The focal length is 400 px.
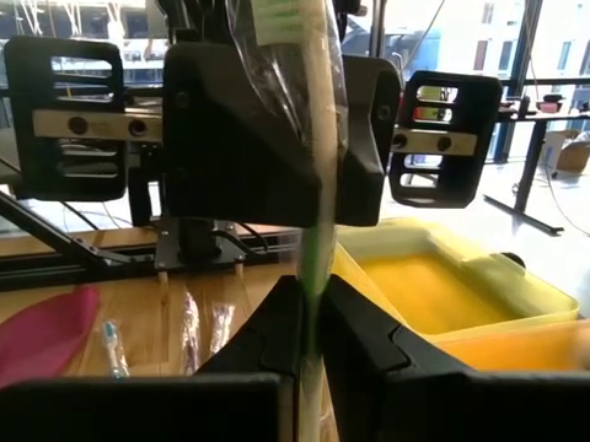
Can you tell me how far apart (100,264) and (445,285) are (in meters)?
0.473

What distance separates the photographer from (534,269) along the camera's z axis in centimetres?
237.8

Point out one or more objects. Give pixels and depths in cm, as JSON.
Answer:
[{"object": "toothbrush", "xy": [325, 160], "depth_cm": 8.6}, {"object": "handle", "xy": [312, 301], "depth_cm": 9.3}]

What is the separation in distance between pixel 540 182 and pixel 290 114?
4420 mm

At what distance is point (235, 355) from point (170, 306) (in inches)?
17.99

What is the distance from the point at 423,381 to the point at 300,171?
5.2cm

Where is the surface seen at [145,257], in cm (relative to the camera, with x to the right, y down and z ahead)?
(-21.4, 5.2, 56.0)

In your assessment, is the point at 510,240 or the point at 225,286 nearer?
the point at 225,286

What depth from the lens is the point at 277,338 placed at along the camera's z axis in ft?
0.225

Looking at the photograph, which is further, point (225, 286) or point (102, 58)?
point (225, 286)

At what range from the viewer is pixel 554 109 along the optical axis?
2.729 meters

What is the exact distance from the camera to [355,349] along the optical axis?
0.068 metres

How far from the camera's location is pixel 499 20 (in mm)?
3761

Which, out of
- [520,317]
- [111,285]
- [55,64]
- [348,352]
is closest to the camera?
[348,352]

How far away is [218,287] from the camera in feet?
1.737

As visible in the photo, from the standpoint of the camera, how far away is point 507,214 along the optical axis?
3.180 m

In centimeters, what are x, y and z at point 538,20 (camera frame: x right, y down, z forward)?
(234.5, -193.8, 391.7)

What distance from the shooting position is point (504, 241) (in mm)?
2725
